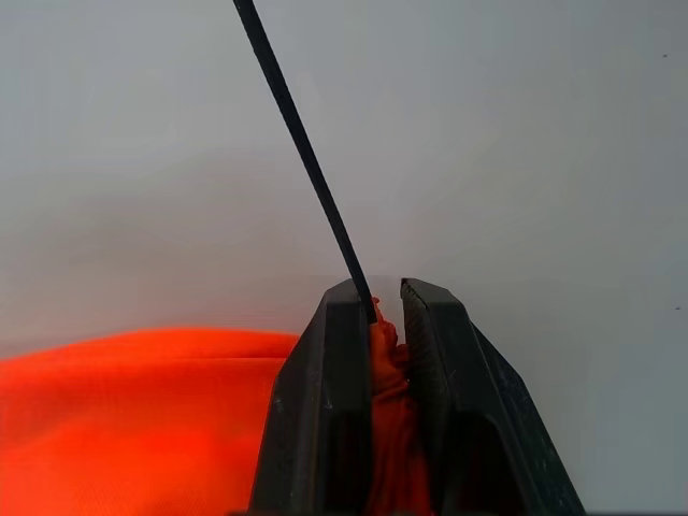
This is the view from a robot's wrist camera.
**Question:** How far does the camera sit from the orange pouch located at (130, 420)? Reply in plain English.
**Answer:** The orange pouch located at (130, 420) appears at a camera distance of 3.9 in.

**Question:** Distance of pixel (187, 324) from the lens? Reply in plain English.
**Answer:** Pixel (187, 324) is at a depth of 4.1 in.

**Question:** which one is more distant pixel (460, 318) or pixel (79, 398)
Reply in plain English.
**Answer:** Of pixel (460, 318) and pixel (79, 398), the camera is farther from pixel (79, 398).

